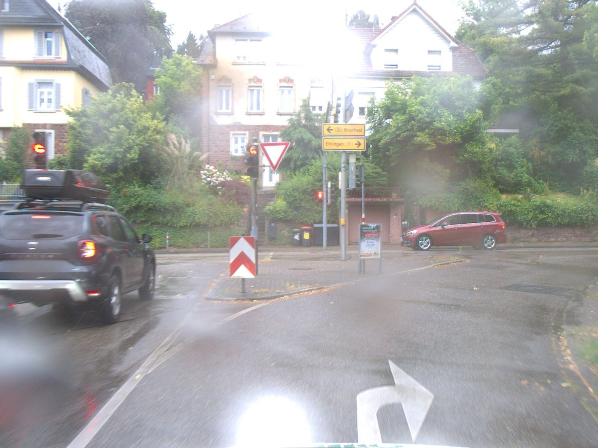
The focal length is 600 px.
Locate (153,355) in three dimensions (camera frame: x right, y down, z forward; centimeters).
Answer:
(-156, 135, 655)

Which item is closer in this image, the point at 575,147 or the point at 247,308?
the point at 247,308

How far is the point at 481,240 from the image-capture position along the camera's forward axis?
25331 mm

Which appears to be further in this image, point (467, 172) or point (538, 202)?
point (467, 172)

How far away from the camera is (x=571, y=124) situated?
36848 mm

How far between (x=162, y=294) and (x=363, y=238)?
6157mm

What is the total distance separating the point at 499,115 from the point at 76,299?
36887mm

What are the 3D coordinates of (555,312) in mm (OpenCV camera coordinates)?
(4066, 1345, 9416)

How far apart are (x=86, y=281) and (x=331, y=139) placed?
1250 centimetres

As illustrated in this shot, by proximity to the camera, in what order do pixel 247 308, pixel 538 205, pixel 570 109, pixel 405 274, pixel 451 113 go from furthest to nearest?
pixel 570 109 > pixel 451 113 > pixel 538 205 > pixel 405 274 > pixel 247 308

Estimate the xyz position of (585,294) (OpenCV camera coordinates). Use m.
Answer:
(5.46, 1.29, 11.29)

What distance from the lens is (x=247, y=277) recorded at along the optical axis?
551 inches

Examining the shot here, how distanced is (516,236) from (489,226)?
8.83 metres

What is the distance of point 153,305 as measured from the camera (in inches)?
437

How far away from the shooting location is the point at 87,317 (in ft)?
27.9

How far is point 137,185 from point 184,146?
367cm

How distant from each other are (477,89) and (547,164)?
7549mm

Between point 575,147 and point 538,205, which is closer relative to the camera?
point 538,205

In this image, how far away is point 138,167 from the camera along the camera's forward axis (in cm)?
3446

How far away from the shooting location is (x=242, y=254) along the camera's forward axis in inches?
456

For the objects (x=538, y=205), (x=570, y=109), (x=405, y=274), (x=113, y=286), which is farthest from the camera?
(x=570, y=109)

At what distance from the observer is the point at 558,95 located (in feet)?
123

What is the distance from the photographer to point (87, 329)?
27.1 ft
